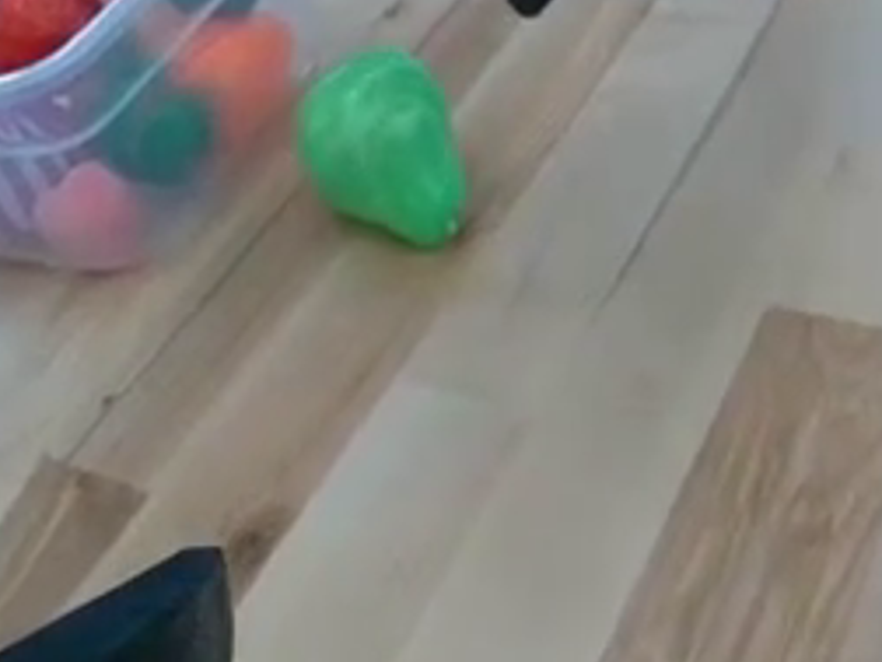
Verify: width of the bright green toy fruit near x=379, y=148 > 3 centimeters? True or false?
true
Distance, the bright green toy fruit near x=379, y=148 to the red toy strawberry near x=43, y=1? I need it in centimeters. Just the number.
13.8
Estimate the camera's range to the red toy strawberry near x=43, y=1. I need it in centimeters. Just the number.
38.2
